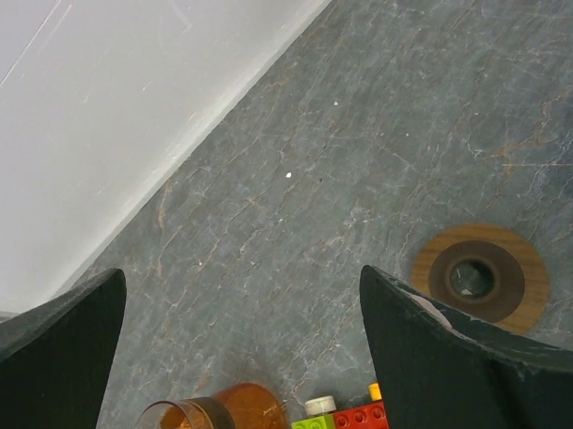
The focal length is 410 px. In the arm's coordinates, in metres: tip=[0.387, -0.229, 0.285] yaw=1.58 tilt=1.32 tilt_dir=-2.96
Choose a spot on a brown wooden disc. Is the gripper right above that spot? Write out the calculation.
Brown wooden disc: pixel (472, 243)
Going straight down, the gripper lands at: (415, 341)
Offset right in the image ≈ 0.063 m
Offset up in the image ≈ 0.073 m
Image right, in the arm's axes = (cos(yaw), sin(yaw)) = (cos(1.58), sin(1.58)) = (-0.009, 1.000)
Image up, in the arm's axes = (-sin(yaw), cos(yaw)) = (-1.000, -0.009)
Move = offset right * image right + offset up * image up = 0.063 * (-0.009, 1.000) + 0.073 * (-1.000, -0.009) = (-0.074, 0.062) m
Target = tip + move = (0.387, -0.229) + (-0.074, 0.062) = (0.313, -0.167) m
Distance to move = sqrt((-0.074)^2 + 0.062^2) = 0.097 m
Lined up (within 0.02 m)? 0.097 >= 0.02, so no
